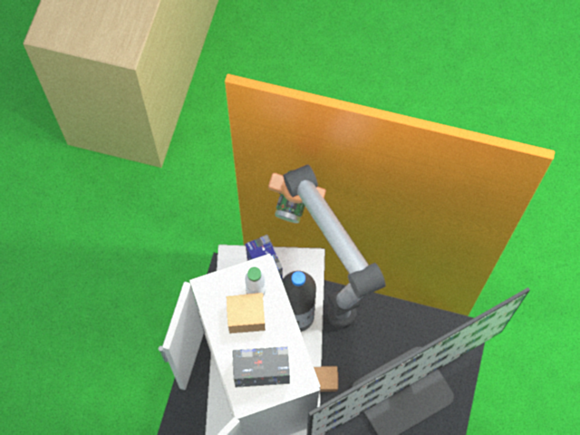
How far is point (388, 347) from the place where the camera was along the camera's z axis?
2764mm

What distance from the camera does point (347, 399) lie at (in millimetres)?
2335

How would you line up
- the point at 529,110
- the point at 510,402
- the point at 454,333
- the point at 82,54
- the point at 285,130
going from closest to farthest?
the point at 454,333, the point at 285,130, the point at 82,54, the point at 510,402, the point at 529,110

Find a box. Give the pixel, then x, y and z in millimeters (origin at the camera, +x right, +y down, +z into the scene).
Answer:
(326, 378), at (92, 402, 2706)

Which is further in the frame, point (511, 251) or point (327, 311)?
point (511, 251)

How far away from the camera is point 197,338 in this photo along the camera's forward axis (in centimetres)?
269.2

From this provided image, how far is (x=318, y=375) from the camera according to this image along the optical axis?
2708mm

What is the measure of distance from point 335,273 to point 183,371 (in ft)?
3.295

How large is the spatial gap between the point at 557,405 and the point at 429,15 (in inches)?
58.83

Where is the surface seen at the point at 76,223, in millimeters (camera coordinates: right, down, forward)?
(-731, 20, 3713)

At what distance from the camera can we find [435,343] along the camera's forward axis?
2.328 meters

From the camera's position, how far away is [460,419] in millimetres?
2696

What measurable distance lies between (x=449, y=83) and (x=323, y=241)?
96.8cm

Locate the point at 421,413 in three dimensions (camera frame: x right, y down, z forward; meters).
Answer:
(0.327, 0.487, 2.691)

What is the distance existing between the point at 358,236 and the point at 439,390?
2.002 feet

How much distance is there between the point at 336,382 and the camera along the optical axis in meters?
2.702

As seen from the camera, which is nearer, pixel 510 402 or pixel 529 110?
pixel 510 402

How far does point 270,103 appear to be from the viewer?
8.300 ft
